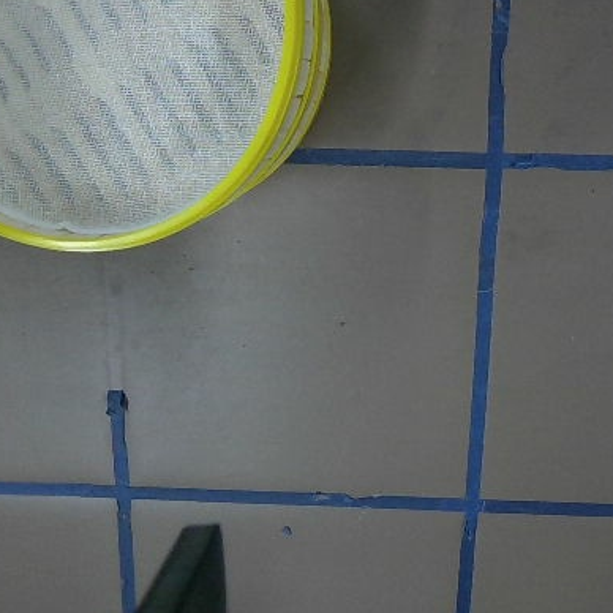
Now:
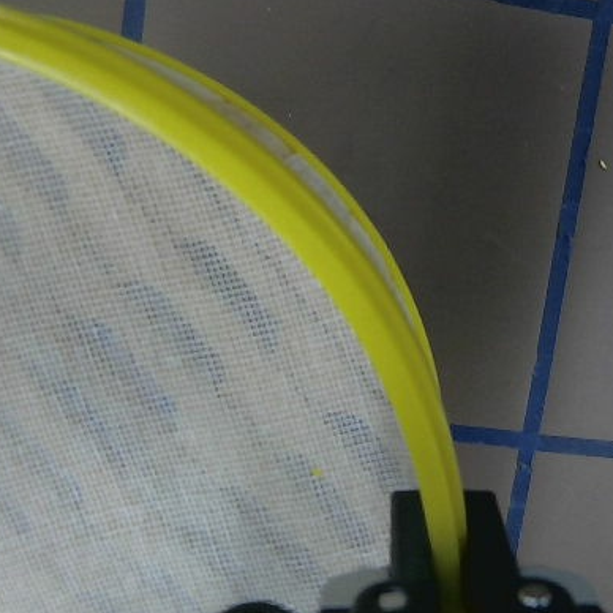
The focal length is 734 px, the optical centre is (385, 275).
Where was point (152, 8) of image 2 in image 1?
out of view
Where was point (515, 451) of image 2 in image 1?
out of view
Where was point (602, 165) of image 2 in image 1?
out of view
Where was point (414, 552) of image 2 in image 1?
on the gripper
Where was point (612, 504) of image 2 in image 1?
out of view
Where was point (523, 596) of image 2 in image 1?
on the gripper
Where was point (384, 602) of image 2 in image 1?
on the gripper
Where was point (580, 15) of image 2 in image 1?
out of view
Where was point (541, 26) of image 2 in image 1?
out of view
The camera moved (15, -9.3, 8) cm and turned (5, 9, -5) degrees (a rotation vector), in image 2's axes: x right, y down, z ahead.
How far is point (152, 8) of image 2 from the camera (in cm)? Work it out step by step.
Same point in image 1: out of view, so can't triangulate
Estimated depth: about 36.1 cm
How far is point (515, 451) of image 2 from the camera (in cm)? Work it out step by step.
Same point in image 1: out of view, so can't triangulate
Estimated depth: about 41.8 cm
